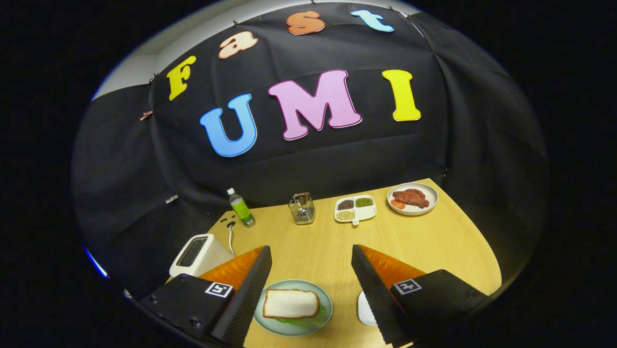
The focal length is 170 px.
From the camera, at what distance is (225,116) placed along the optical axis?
0.689m

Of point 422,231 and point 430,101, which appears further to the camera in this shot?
point 430,101

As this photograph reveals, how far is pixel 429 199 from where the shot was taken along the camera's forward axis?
1.539ft

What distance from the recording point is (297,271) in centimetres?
38.8

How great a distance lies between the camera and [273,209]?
788 mm

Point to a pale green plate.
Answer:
[268, 327]

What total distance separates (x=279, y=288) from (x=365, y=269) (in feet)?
1.160

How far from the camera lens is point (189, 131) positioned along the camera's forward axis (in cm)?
73.6

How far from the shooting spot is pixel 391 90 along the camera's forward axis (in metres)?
0.563

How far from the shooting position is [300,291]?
11.43 inches

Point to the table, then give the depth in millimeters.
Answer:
(439, 248), 285 millimeters

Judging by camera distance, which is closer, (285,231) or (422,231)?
(422,231)

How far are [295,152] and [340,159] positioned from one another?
0.201m

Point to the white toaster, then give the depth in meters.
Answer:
[197, 254], 0.309 meters

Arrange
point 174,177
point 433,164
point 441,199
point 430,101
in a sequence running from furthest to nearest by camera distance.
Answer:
point 174,177 > point 433,164 > point 430,101 > point 441,199

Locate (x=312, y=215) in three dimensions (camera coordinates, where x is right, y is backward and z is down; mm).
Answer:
(16, -609, 182)

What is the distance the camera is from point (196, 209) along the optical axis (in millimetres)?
926

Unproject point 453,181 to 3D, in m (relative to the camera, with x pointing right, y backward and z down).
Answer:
(0.795, -0.646, 0.030)

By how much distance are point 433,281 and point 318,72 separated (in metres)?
0.763

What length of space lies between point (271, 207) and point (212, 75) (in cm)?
88.4
